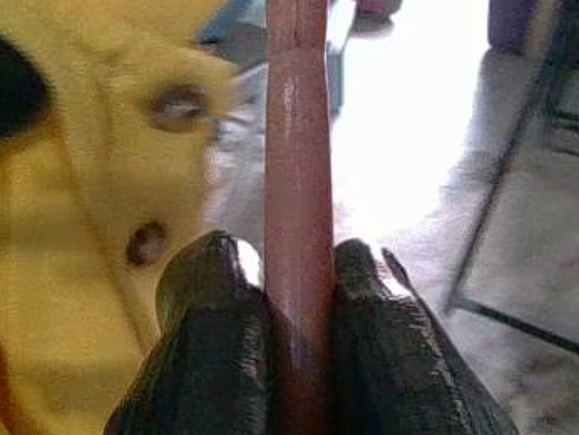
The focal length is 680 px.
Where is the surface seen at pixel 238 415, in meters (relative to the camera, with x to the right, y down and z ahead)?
(-0.005, 0.018, 0.061)

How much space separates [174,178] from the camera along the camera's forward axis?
123 millimetres

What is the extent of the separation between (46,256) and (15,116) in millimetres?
25

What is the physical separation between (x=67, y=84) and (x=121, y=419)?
0.210 ft

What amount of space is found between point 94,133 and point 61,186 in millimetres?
11

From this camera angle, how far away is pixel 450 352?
0.071m

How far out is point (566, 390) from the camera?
1025 mm

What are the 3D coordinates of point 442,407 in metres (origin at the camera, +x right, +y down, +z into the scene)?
(0.014, 0.017, 0.062)

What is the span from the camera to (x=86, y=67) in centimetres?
10.8

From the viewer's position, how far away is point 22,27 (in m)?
0.105

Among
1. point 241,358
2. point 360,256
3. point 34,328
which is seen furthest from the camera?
point 34,328

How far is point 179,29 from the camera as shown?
0.117 meters

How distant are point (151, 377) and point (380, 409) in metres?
0.022

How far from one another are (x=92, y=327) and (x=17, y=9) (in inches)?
2.18

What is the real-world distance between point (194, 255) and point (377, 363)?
35 millimetres

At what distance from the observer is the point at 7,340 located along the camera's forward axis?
4.62 inches

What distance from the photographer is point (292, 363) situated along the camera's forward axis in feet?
0.244

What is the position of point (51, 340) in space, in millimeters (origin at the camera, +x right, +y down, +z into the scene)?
(-43, 22, 118)

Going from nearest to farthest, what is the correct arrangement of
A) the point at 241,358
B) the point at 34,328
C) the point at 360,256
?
the point at 241,358 → the point at 360,256 → the point at 34,328

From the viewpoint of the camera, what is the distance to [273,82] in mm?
95

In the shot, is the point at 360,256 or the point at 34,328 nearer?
the point at 360,256

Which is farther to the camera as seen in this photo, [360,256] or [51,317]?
[51,317]
